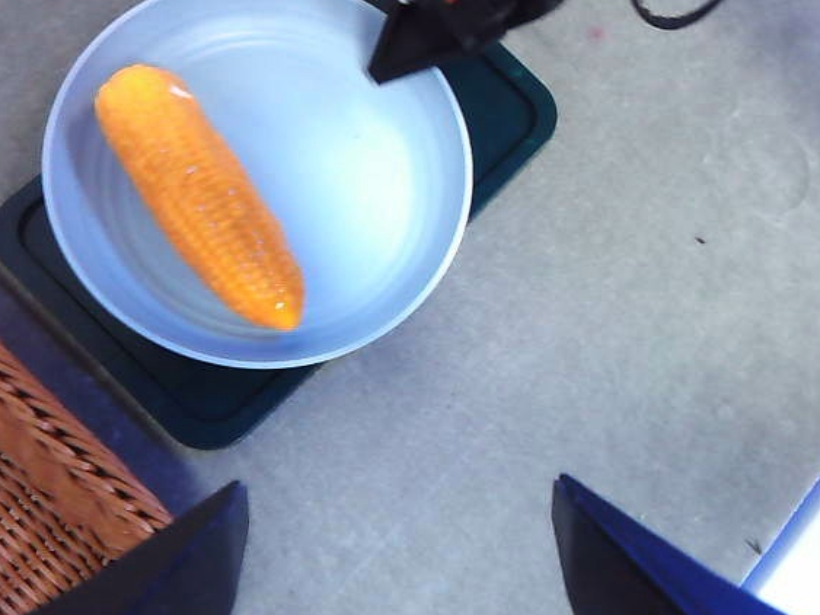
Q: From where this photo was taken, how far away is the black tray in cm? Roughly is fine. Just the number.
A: 38
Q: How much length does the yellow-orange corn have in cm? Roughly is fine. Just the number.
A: 14
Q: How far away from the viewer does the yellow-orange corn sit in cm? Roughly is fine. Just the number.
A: 30
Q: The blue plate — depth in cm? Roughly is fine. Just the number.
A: 36
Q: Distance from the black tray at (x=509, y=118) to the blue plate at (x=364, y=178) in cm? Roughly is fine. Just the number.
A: 9
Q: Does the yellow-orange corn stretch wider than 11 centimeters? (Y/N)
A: N.
